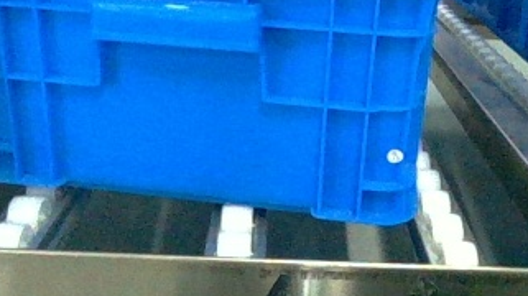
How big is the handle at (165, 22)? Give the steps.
Physical span ≈ 10.3 cm
Endpoints: (92, 18), (261, 29)
Apparent span = √((261 − 92)² + (29 − 18)²) = 169 px
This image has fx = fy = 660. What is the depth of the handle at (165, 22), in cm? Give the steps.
Distance = focal length × physical span ÷ apparent span = 660 × 10.3 ÷ 169 = 40.2 cm
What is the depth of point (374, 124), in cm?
41.5
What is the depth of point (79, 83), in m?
0.42
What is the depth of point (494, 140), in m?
0.59
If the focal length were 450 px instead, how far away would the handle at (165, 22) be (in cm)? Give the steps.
Distance = focal length × physical span ÷ apparent span = 450 × 10.3 ÷ 169 = 27.4 cm
